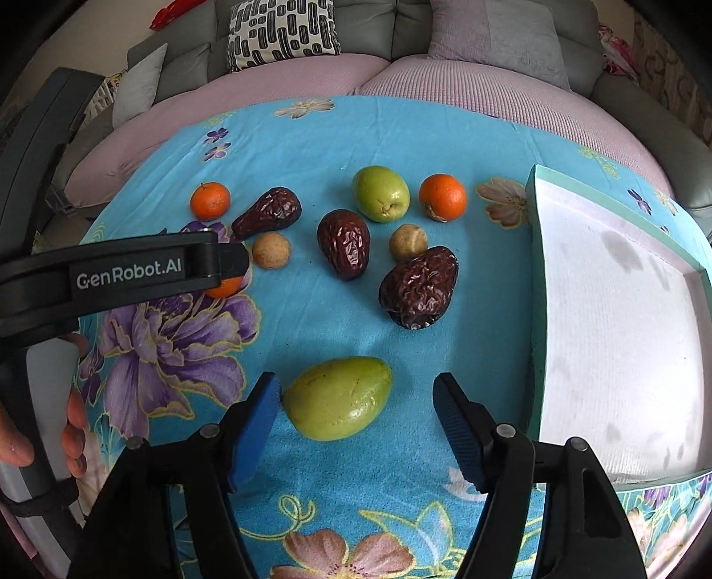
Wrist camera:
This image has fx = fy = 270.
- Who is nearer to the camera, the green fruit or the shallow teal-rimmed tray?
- The green fruit.
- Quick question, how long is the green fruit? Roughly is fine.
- 2 inches.
